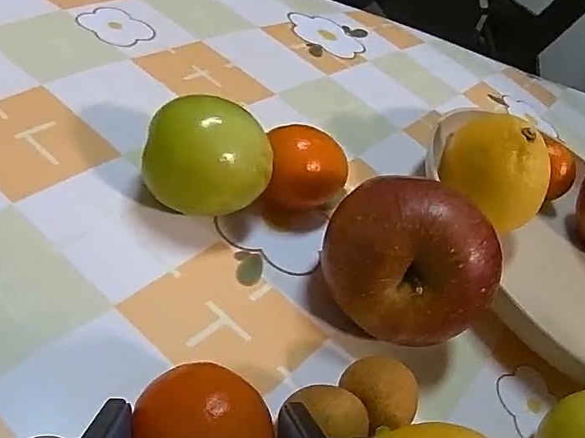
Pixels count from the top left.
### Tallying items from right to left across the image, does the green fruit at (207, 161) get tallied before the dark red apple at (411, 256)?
No

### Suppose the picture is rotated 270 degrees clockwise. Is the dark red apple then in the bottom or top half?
Top

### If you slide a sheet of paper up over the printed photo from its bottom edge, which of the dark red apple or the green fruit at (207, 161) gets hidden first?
The dark red apple

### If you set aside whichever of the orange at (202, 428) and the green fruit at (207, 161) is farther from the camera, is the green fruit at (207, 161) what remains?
No

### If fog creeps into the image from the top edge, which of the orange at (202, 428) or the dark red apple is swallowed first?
The dark red apple

